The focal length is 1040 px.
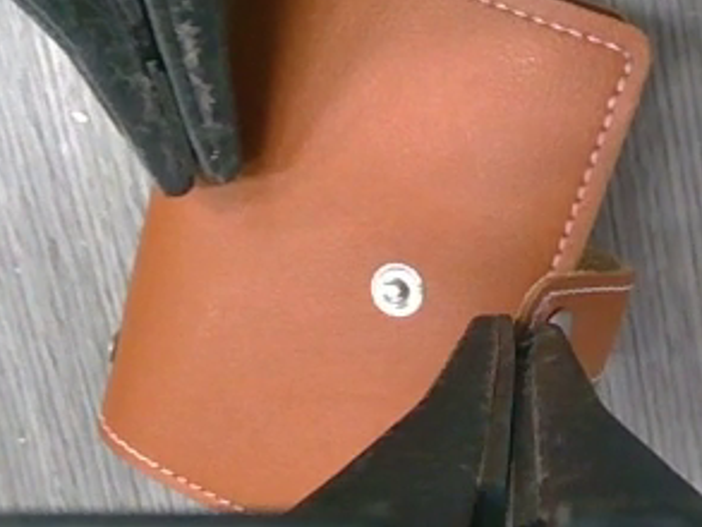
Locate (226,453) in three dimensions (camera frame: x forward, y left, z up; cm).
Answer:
(18.8, 2.0, -3.3)

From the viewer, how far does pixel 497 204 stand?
16.0cm

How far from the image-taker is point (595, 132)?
152mm

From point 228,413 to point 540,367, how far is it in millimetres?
80

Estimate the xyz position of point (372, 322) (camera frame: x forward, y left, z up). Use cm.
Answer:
(17.2, -0.4, -0.9)

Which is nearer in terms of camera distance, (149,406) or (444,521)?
(444,521)

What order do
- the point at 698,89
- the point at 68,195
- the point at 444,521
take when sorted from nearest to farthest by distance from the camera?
the point at 444,521, the point at 698,89, the point at 68,195

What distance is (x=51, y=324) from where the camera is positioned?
0.22 m

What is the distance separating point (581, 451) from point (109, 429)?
0.13 m

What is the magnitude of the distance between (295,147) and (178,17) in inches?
1.34

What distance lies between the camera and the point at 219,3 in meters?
0.15

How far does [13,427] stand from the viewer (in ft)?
0.75

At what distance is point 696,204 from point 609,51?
43 millimetres

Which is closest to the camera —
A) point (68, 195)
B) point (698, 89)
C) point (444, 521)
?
point (444, 521)

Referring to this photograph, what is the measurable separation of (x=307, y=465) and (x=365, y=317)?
0.095ft

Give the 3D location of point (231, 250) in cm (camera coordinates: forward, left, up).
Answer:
(18.0, 1.9, 0.2)

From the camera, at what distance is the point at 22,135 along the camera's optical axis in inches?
8.29

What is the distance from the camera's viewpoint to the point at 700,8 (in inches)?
6.69

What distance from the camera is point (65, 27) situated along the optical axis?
0.14 meters

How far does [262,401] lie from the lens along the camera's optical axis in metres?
0.18

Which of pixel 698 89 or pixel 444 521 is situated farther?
pixel 698 89

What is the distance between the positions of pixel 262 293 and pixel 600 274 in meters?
0.06
